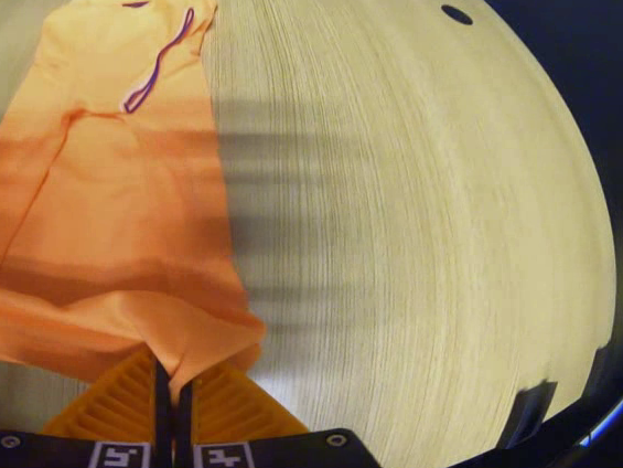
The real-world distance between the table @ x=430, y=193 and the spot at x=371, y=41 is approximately 0.210 m.
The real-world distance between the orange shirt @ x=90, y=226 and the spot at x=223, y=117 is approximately 0.145 m.
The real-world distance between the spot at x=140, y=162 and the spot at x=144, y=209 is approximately 0.044 m.
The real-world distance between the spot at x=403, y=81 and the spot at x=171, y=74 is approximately 0.231 m.
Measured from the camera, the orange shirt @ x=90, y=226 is 0.208 m away.
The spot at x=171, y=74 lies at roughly 0.267 m from the camera.
